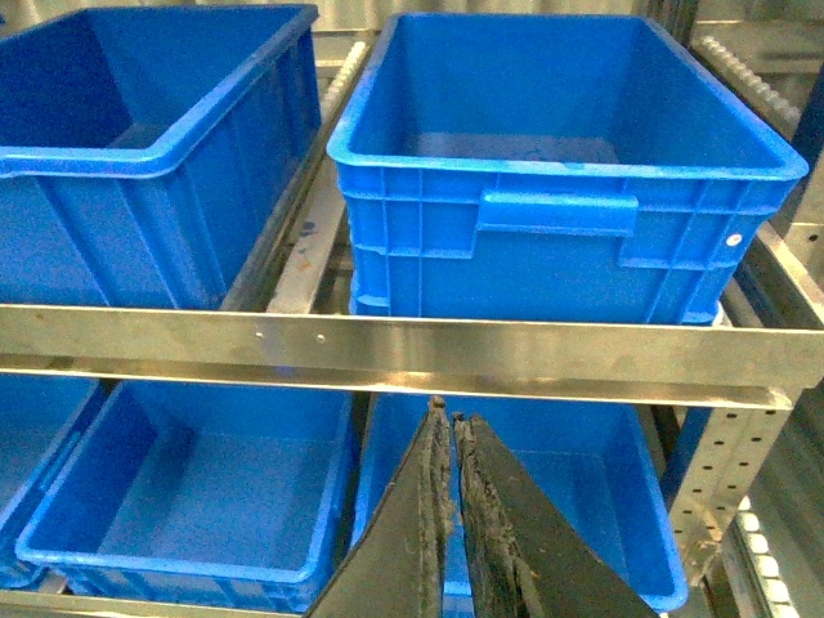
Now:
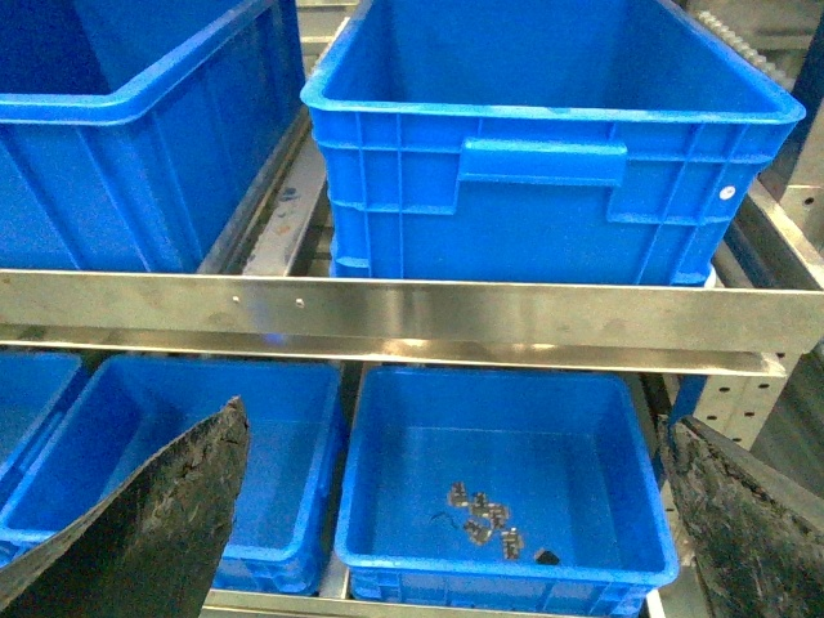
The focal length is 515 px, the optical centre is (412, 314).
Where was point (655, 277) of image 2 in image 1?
[665, 316]
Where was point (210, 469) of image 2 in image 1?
on the gripper
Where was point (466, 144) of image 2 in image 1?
[485, 197]
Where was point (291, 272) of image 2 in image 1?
[313, 308]
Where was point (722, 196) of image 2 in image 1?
[729, 243]
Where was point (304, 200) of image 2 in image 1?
[323, 233]
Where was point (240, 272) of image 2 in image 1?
[263, 309]
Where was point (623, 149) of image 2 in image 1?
[635, 203]
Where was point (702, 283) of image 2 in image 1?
[710, 322]
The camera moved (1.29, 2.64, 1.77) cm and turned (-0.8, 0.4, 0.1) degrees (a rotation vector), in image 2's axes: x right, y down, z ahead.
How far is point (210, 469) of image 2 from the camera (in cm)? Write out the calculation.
Match in image 1: it moves with the camera, so can't triangulate
Estimated depth ~ 8.4 cm
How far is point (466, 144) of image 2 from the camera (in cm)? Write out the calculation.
Match in image 1: (485, 197)
Lens distortion: small
With the camera's turn undone = (485, 197) rotated by (0.8, -0.4, -0.1) degrees = (481, 189)
Parallax in y = 189 - 144 = 45 px
Pixels from centre = 189 - 314 = -125 px
Depth = (focal length * move down - pixels from centre * move ahead) / parallax = (515 * 2.64 - (-125) * 1.77) / 45 = (1359.6 - (-221.25)) / 45 = 1580.85 / 45 = 35.1 cm
